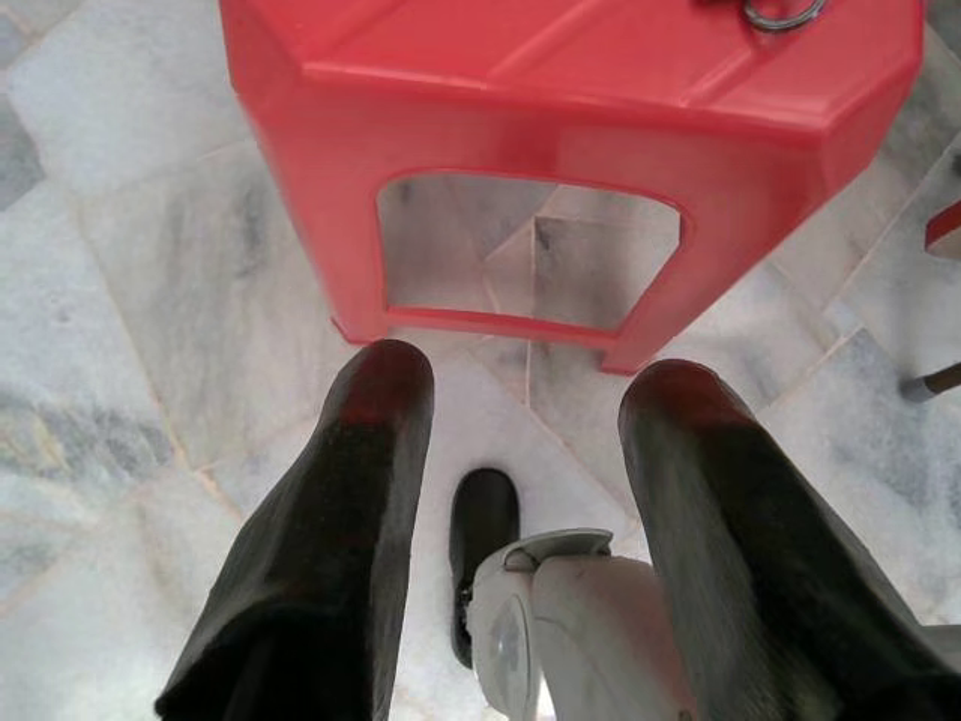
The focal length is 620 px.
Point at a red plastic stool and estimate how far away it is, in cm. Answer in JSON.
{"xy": [679, 105], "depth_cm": 22.6}
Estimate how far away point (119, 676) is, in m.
0.617
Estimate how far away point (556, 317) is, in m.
0.671
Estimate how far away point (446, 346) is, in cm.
65.8
